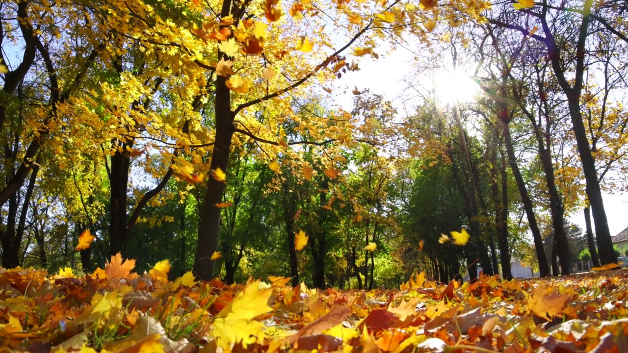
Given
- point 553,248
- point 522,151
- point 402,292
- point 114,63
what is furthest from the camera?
point 553,248

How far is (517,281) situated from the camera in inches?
143

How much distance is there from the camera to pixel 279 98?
7285 millimetres

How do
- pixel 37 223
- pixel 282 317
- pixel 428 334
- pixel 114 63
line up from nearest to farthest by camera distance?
1. pixel 428 334
2. pixel 282 317
3. pixel 114 63
4. pixel 37 223

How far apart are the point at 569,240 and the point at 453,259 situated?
75.8ft

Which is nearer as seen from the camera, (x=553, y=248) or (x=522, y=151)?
(x=522, y=151)

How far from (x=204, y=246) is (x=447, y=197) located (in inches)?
821

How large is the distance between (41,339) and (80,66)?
9.64 meters

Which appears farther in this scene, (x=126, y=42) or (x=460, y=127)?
(x=460, y=127)

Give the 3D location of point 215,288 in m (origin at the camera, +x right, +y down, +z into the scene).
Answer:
(-0.61, 0.69, 2.77)

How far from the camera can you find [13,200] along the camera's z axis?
15930 mm

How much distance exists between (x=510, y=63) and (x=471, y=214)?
9.02 m

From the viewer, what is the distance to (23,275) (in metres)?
2.45

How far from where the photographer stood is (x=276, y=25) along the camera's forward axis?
698 centimetres

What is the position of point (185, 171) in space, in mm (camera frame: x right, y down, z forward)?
(-2086, -84, 7273)

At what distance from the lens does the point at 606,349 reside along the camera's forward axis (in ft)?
3.59

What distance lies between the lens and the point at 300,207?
80.7 feet

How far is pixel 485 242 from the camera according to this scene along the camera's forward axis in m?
20.4

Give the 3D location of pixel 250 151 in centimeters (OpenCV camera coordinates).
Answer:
(-122, -49, 862)

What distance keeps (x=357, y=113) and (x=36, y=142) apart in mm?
11555

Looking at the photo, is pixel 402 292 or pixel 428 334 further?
pixel 402 292

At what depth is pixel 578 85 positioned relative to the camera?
34.0ft

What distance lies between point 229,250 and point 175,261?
379 centimetres
